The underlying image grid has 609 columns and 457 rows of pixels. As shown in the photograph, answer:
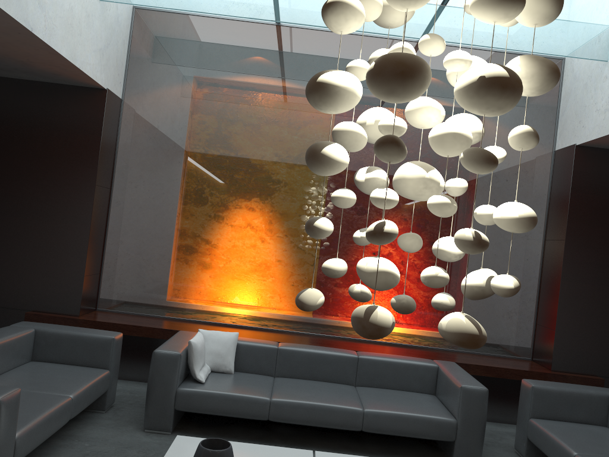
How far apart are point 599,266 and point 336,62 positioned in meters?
3.62

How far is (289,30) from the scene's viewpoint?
6053 millimetres

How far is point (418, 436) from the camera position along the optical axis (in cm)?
423

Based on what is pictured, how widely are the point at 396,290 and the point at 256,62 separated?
307 centimetres

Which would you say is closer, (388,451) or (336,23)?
(336,23)

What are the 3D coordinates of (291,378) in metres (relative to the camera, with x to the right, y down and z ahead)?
(-0.12, 1.39, 4.87)

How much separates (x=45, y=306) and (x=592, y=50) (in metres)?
6.08

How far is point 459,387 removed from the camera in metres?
4.27

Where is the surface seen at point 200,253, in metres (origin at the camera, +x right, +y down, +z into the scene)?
(-1.19, 0.29, 6.00)

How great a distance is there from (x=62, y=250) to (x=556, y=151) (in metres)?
5.53

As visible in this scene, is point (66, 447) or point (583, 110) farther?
point (583, 110)

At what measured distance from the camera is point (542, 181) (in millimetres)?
6053

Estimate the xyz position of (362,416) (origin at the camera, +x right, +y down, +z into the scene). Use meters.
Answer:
(0.46, 1.51, 4.23)

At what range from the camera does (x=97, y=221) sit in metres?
5.71

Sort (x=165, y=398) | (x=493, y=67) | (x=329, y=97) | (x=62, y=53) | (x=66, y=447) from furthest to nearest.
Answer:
(x=62, y=53) > (x=165, y=398) > (x=66, y=447) > (x=329, y=97) > (x=493, y=67)

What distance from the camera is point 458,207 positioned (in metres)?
6.04

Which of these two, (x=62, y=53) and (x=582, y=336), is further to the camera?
(x=582, y=336)

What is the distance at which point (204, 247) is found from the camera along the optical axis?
236 inches

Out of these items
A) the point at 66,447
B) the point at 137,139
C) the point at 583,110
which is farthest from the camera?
the point at 137,139

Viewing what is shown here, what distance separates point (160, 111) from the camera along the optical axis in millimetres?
6021

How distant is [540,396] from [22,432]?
3966 millimetres

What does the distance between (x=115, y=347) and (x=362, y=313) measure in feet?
12.7

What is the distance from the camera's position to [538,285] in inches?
237
